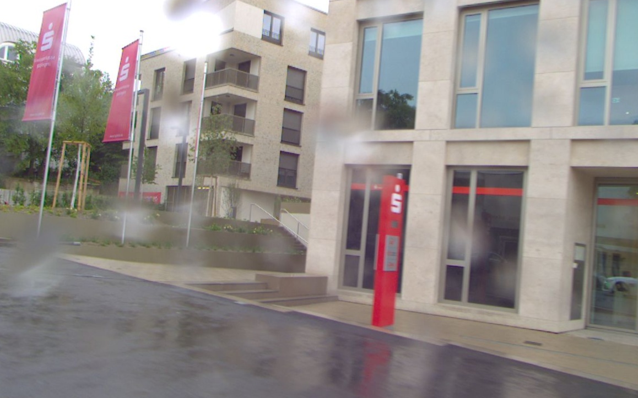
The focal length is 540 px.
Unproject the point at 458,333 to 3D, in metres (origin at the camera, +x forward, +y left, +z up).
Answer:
(10.56, -2.75, -2.55)

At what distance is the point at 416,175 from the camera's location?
13251mm

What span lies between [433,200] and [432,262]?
4.70 feet

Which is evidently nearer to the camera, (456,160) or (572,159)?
(572,159)

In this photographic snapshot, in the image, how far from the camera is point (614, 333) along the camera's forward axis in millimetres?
12144

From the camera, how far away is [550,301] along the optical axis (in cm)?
1143

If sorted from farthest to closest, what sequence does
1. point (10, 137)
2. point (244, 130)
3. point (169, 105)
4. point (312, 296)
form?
point (10, 137) → point (169, 105) → point (244, 130) → point (312, 296)

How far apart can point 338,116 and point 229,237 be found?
7982 mm

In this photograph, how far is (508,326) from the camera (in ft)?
38.6

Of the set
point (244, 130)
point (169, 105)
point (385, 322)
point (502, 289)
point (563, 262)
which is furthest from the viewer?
point (169, 105)

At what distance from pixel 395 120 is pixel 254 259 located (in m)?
23.2

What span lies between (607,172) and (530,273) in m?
2.76

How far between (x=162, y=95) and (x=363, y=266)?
3113 cm

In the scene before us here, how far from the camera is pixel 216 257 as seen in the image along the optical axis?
1810 cm

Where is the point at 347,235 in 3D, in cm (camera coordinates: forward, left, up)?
(1439, -76, -95)

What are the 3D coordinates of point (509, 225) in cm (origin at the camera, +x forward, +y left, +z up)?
(1233, -436, -60)

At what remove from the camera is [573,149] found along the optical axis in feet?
38.1

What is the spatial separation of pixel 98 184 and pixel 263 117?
19.1m

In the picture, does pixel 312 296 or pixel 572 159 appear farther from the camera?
pixel 312 296

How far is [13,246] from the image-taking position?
40.2 feet

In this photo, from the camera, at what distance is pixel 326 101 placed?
48.4 ft

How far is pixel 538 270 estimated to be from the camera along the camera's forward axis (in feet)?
38.1

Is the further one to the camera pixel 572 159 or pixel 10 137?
pixel 10 137
